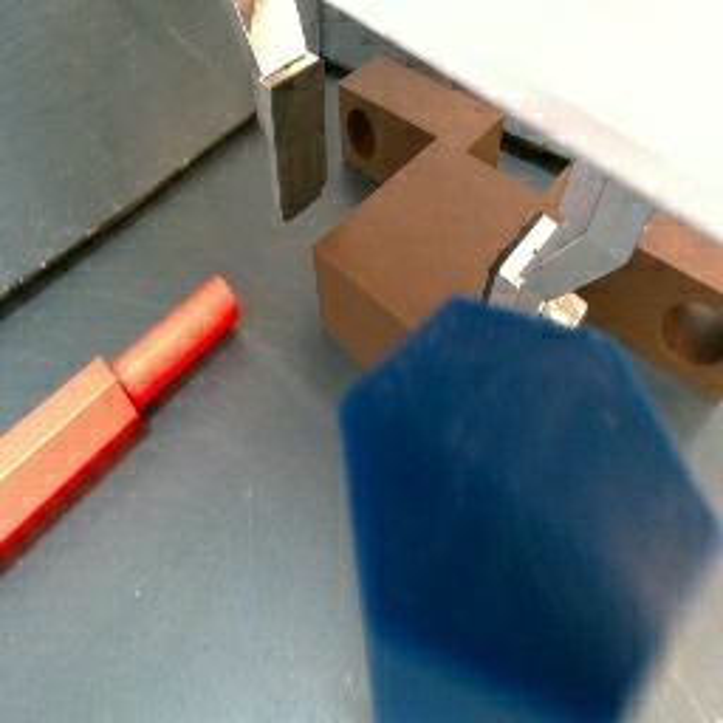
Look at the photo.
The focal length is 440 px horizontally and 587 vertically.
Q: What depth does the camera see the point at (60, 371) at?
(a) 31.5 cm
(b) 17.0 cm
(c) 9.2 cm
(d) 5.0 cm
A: (b) 17.0 cm
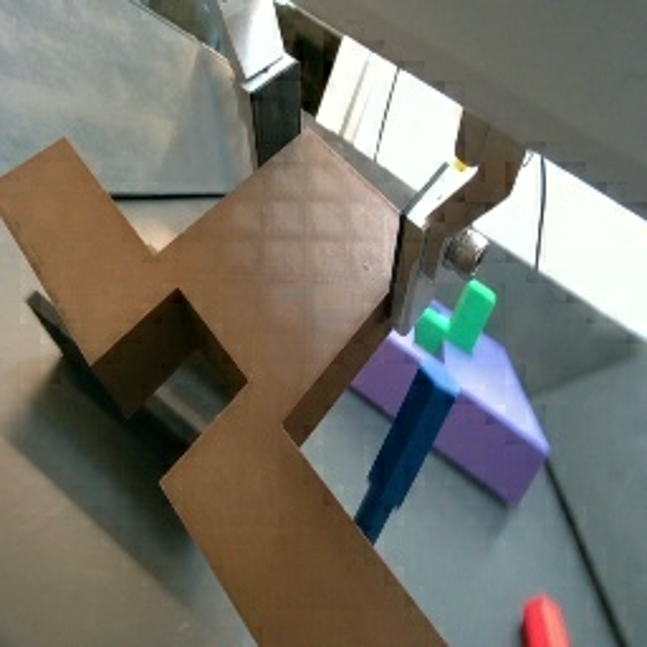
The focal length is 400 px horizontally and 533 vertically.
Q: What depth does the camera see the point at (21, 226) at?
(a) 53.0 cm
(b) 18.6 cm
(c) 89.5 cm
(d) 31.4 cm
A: (b) 18.6 cm
